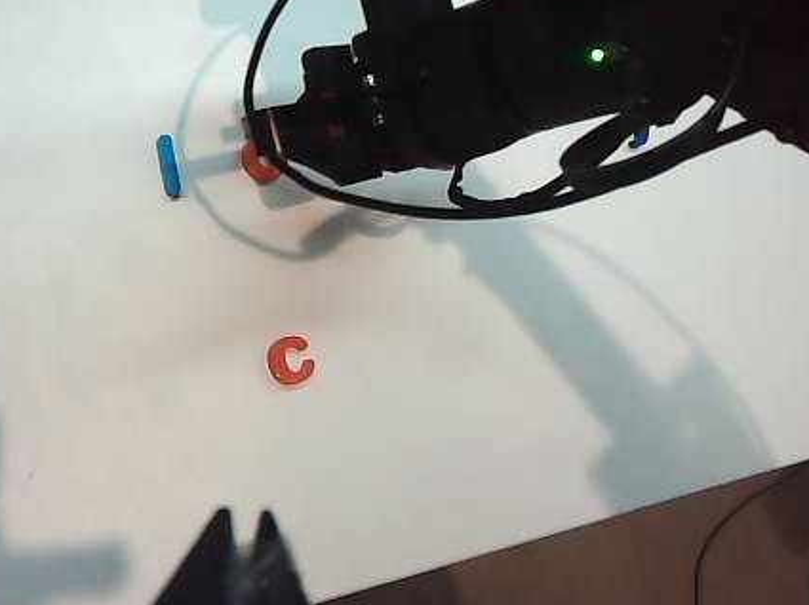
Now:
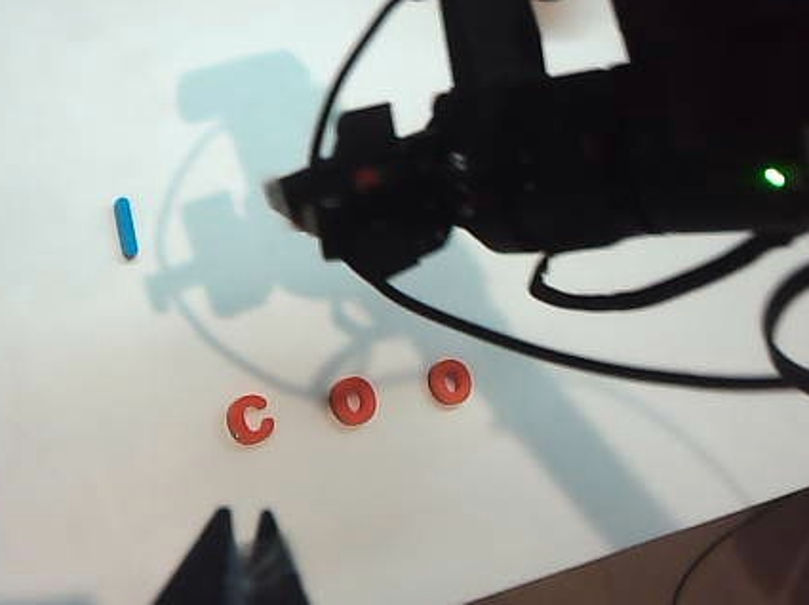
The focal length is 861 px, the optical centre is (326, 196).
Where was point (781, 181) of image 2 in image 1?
moved
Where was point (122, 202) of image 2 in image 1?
[165, 140]
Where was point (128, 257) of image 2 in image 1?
[171, 196]
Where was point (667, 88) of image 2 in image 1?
moved
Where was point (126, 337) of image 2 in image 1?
[168, 275]
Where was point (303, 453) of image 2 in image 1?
[344, 395]
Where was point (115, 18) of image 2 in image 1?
out of view
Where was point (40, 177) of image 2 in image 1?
[83, 112]
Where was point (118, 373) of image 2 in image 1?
[161, 311]
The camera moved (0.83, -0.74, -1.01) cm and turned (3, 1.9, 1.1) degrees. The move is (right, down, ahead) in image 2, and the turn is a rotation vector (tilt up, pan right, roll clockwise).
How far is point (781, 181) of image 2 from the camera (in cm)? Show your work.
Same point in image 1: it moved, so can't triangulate
Depth by eye: about 22.3 cm
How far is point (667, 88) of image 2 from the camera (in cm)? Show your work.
Same point in image 1: it moved, so can't triangulate
Depth by eye: about 23.1 cm
